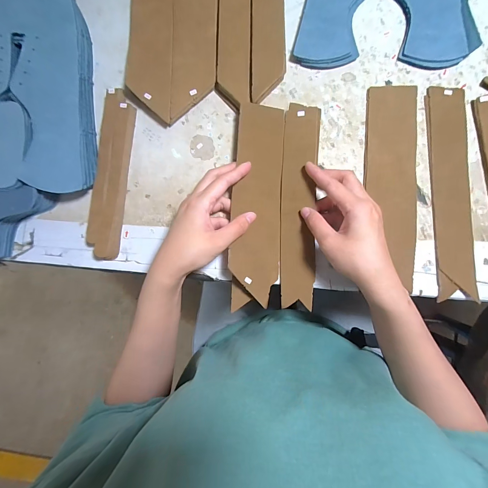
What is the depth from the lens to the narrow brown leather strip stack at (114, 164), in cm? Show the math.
Edge pixels: (121, 89), (99, 259)
Real size parallel to the image plane ~ 21.4 cm
Size in pixels = sqrt((121 - 99)**2 + (259 - 89)**2) = 171 px
Focal length ~ 270 px
Depth = focal length * real size / size in pixels = 270 * 21.4 / 171 = 33.8 cm
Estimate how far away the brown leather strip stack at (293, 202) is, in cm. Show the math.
Edge pixels: (301, 104), (295, 303)
Real size parallel to the image plane ~ 23.1 cm
Size in pixels = sqrt((301 - 295)**2 + (303 - 104)**2) = 199 px
Depth = focal length * real size / size in pixels = 270 * 23.1 / 199 = 31.3 cm
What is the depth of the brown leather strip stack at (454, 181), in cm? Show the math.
Edge pixels: (443, 87), (455, 291)
Real size parallel to the image plane ~ 22.8 cm
Size in pixels = sqrt((455 - 443)**2 + (291 - 87)**2) = 204 px
Depth = focal length * real size / size in pixels = 270 * 22.8 / 204 = 30.2 cm
